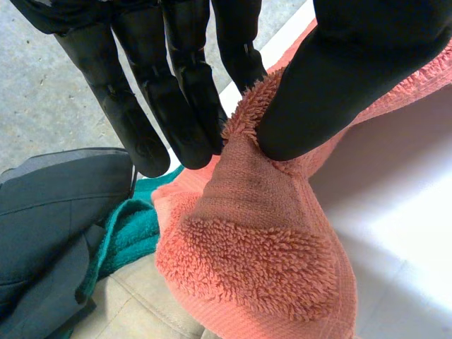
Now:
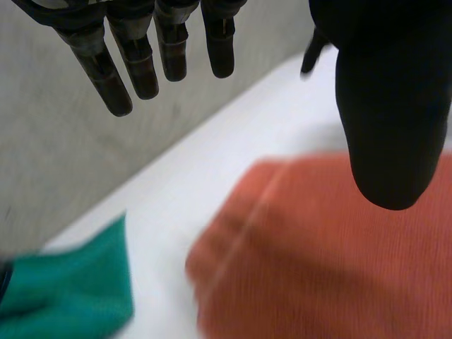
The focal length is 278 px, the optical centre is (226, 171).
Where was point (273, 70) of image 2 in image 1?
out of view
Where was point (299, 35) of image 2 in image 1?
out of view
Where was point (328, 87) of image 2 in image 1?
out of view
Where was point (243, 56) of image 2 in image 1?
out of view
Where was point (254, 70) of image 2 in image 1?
out of view
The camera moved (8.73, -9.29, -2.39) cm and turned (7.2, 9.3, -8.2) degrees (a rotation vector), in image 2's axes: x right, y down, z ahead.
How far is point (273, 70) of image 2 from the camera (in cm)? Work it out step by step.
Match in image 1: out of view, so can't triangulate
Depth ≈ 89.4 cm
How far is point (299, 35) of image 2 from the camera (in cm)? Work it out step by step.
Match in image 1: out of view, so can't triangulate
Depth ≈ 94.0 cm
